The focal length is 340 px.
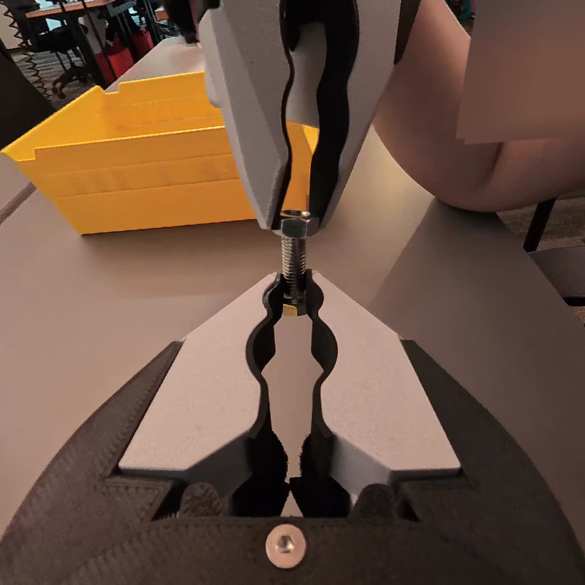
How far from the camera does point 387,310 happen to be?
26.7cm

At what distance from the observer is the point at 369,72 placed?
4.87 inches

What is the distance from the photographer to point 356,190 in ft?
1.323

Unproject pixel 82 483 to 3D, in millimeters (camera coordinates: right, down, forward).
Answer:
(-38, 35, 61)

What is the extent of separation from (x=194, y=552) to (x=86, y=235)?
437 millimetres

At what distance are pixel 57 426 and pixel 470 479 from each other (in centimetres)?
26.1

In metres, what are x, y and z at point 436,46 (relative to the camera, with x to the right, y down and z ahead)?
(0.098, -0.167, 0.241)

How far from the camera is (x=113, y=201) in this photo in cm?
36.7

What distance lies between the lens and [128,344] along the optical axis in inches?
10.85

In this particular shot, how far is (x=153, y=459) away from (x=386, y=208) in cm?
35.1

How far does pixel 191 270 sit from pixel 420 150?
230 millimetres

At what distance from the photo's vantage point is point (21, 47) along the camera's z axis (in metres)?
3.756

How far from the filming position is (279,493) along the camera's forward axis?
0.601 feet

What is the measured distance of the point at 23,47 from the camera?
3.700 metres

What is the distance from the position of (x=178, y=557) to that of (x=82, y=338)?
0.287 m

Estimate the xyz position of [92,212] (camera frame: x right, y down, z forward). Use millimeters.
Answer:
(-217, -85, 379)

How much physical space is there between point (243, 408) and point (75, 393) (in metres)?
0.232

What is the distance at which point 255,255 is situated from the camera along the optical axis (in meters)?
0.340
